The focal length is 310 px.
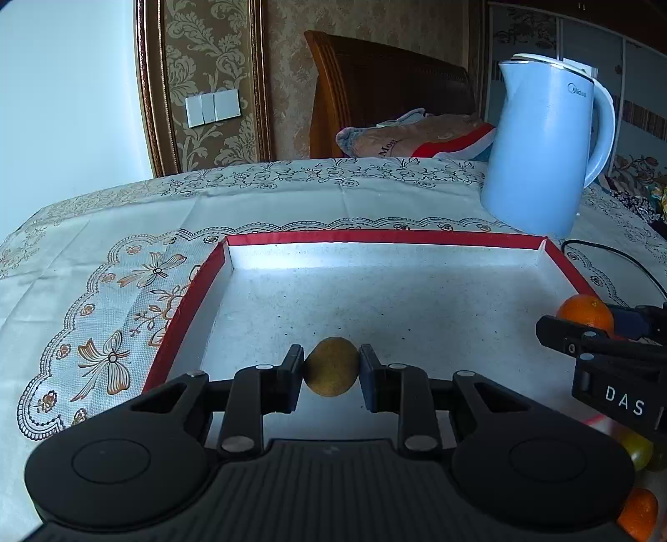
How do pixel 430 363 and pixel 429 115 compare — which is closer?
pixel 430 363

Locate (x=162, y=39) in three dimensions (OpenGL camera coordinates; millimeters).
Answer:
(-437, 621, -549)

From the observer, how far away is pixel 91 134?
582 mm

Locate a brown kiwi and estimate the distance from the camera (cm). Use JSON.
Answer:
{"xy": [332, 367], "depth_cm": 13.3}

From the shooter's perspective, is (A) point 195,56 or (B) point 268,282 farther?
(A) point 195,56

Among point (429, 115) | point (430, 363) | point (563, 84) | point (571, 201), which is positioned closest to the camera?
point (430, 363)

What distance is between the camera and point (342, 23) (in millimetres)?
1015

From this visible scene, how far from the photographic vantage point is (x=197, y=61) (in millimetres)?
662

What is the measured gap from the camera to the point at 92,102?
1.766 ft

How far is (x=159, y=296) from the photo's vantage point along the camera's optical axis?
0.831 feet

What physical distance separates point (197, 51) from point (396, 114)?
980mm

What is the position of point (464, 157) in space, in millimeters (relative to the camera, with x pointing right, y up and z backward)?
(534, 476, -1098)

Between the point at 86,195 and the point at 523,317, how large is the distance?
30.25 inches

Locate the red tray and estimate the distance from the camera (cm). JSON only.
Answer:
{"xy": [388, 237], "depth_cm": 26.6}

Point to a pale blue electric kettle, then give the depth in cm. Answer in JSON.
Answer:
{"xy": [542, 146], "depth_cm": 29.2}

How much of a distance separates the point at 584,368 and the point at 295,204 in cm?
35.9

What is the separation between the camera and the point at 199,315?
0.211 metres

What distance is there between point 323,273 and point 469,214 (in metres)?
0.233

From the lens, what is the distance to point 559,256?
24.3 cm

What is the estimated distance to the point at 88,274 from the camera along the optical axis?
0.279 metres
